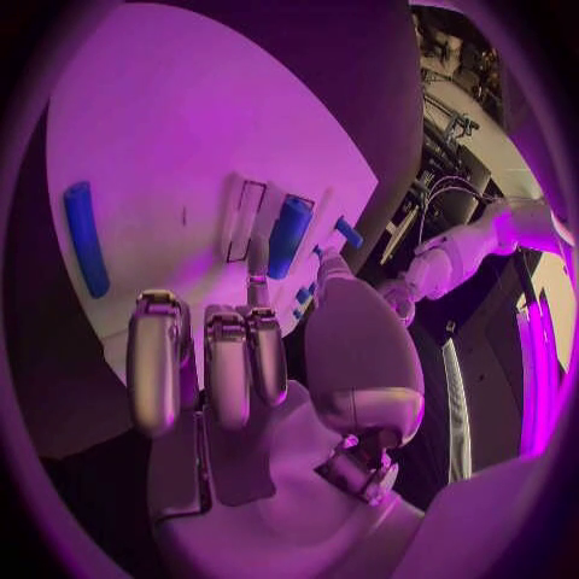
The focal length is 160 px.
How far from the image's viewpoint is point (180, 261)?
10.5cm

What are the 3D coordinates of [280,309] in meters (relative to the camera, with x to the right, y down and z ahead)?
(-0.011, 0.029, 0.288)

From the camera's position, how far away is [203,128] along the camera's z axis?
0.065 metres

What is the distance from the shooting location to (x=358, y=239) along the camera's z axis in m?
0.207

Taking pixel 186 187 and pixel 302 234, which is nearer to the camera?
pixel 186 187

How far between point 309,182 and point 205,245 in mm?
108

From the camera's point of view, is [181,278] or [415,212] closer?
[181,278]

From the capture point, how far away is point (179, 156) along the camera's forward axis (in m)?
0.066

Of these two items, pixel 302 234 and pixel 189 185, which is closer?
pixel 189 185

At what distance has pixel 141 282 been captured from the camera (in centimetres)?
8.8

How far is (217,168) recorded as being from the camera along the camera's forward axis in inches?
3.38

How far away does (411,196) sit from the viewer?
3.812ft

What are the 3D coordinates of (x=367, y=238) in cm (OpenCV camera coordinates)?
(23.6, -11.8, 43.2)

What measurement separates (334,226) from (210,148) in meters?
0.195

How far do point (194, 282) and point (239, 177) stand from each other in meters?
0.078

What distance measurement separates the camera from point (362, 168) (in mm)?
194

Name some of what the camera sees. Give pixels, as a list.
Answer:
- blue rod (86, 235)

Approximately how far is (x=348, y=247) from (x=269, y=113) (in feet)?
1.031
